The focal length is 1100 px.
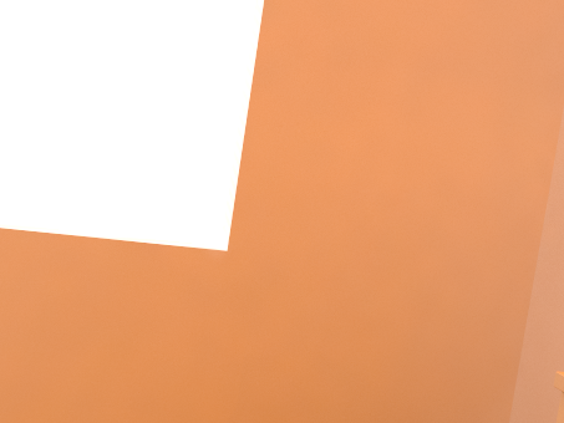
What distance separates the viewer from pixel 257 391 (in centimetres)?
370

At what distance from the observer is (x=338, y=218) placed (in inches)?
146

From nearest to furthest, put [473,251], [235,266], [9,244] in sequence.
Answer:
1. [9,244]
2. [235,266]
3. [473,251]

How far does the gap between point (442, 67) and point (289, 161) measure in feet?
2.04

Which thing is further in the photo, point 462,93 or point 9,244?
point 462,93

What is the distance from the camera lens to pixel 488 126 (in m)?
3.81

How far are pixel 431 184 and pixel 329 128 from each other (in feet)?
1.39

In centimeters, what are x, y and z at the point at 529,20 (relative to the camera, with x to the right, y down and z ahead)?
(86, -66, 379)

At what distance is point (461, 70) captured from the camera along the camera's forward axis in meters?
3.75

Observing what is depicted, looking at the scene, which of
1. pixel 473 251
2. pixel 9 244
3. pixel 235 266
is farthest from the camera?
pixel 473 251

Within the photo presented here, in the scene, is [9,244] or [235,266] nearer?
[9,244]

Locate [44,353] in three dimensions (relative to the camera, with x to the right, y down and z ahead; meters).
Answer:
(-0.74, 0.45, 3.48)

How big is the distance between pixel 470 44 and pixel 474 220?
2.01ft

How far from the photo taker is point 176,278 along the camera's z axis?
3567mm

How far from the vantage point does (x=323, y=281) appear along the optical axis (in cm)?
371

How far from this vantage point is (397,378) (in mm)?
3849

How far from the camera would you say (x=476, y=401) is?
13.0ft

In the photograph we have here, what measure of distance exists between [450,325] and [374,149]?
0.69 meters

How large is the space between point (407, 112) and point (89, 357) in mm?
1321

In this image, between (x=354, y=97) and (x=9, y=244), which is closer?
(x=9, y=244)

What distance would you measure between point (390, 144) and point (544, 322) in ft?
2.75

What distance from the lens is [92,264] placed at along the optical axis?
3483 mm

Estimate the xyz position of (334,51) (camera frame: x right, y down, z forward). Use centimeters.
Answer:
(17, -52, 361)
